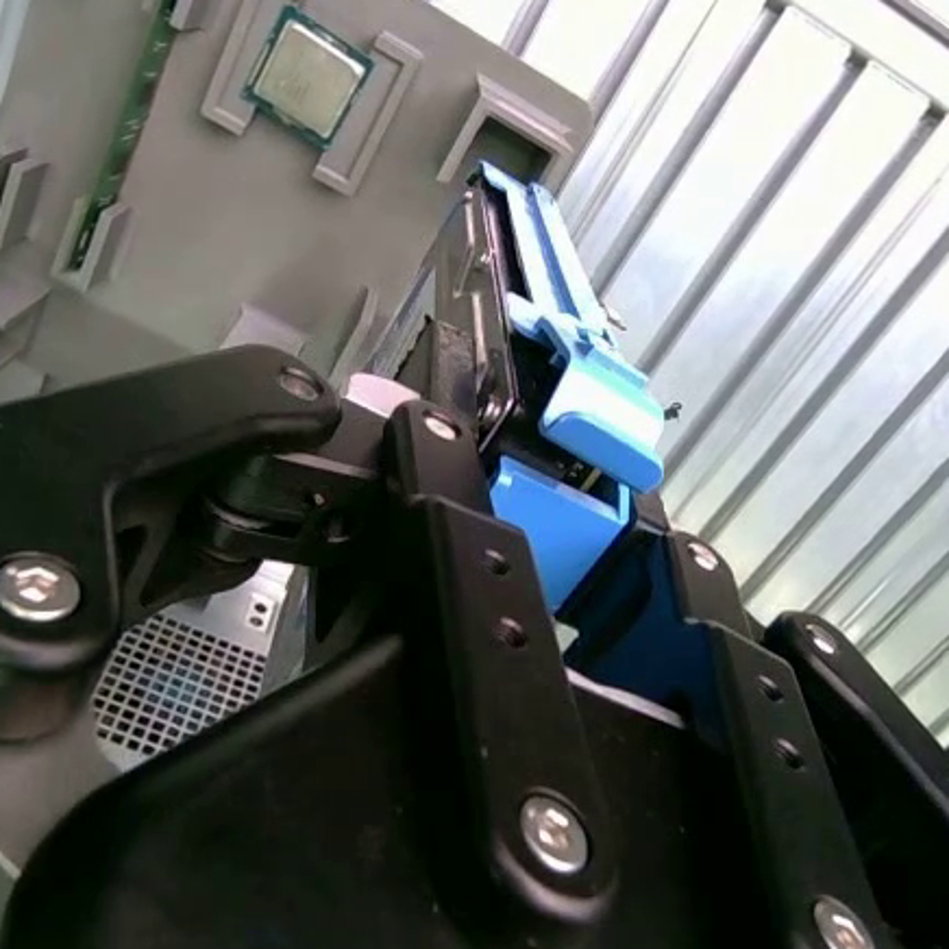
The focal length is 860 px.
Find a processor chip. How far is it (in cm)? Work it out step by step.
Pixel: (307, 79)
Endpoints: (263, 49), (349, 105)
Size in pixels = sqrt((349 - 263)^2 + (105 - 49)^2) = 103 px
Physical size ≈ 3.6 cm
Depth = focal length * physical size / size in pixels = 860 * 3.6 / 103 = 30.1 cm
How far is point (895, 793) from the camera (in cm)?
9.8
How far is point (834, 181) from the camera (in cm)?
35.4
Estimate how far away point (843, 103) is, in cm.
34.0
